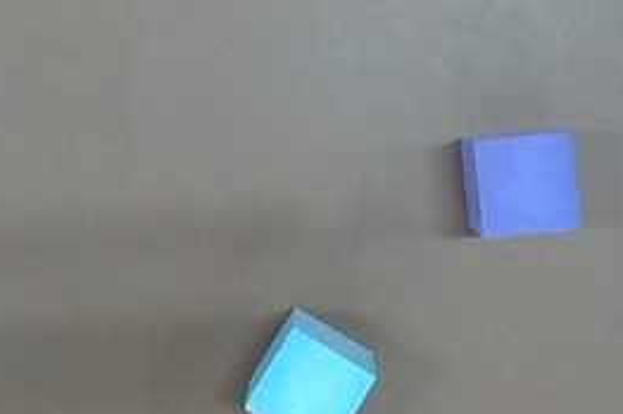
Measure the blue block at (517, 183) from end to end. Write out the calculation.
True size ≈ 6.5 cm
Edge pixels: (467, 189), (575, 178)
Size in pixels = √((575 - 467)² + (189 - 178)²) = 109 px
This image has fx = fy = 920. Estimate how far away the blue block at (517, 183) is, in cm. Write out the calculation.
Depth = focal length × true size / size in pixels = 920 × 6.5 / 109 = 54.9 cm
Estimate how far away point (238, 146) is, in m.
0.617
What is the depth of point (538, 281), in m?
0.613
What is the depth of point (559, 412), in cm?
61.4
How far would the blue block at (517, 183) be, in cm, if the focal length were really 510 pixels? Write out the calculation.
Depth = focal length × true size / size in pixels = 510 × 6.5 / 109 = 30.4 cm
